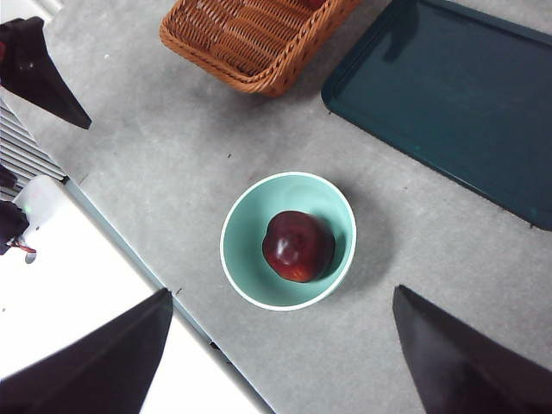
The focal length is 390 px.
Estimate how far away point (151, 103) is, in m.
0.515
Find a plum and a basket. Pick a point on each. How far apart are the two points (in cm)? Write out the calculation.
Plum: at (297, 246), depth ≈ 31.5 cm
Basket: at (251, 39), depth ≈ 47.8 cm
Difference in the image plane ≈ 24.2 cm
Depth difference = 47.8 - 31.5 = 16.3 cm
Straight-line distance = √(difference in the image plane² + depth difference²) = √(24.2² + 16.3²) = 29.2 cm
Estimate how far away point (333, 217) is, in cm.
35.6
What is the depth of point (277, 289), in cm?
34.0
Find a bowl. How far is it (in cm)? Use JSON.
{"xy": [246, 224], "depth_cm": 35.8}
